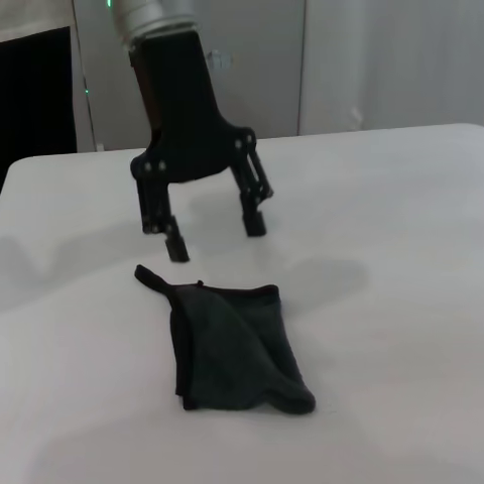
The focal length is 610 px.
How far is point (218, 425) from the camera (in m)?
0.39
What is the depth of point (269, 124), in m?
1.82
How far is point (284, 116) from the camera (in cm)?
181.9
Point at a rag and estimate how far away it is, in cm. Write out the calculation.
Pixel: (230, 348)
Opposite edges: (175, 355), (283, 319)
Apparent size = sqrt((283 - 175)^2 + (355 - 319)^2) = 114 px
Physical size: about 8.4 cm
Depth = focal length * physical size / apparent size = 610 * 8.4 / 114 = 44.9 cm
